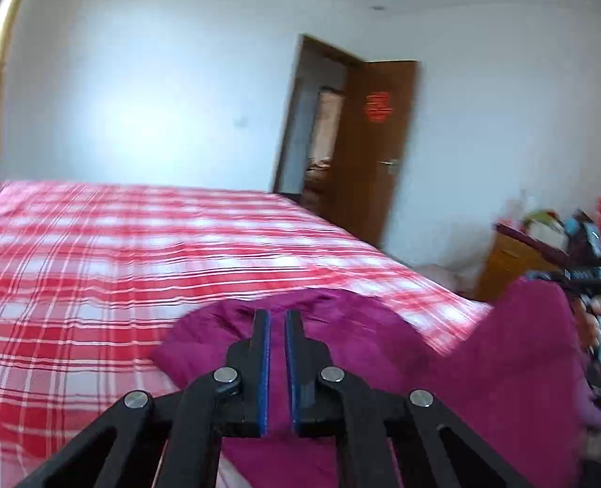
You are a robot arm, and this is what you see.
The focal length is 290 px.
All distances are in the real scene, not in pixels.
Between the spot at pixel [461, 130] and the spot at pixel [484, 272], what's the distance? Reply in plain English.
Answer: About 1.23 m, straight-line.
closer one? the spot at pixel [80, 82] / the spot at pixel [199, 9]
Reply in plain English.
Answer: The spot at pixel [80, 82] is nearer.
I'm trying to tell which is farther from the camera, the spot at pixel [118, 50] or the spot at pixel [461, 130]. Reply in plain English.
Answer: It's the spot at pixel [461, 130].
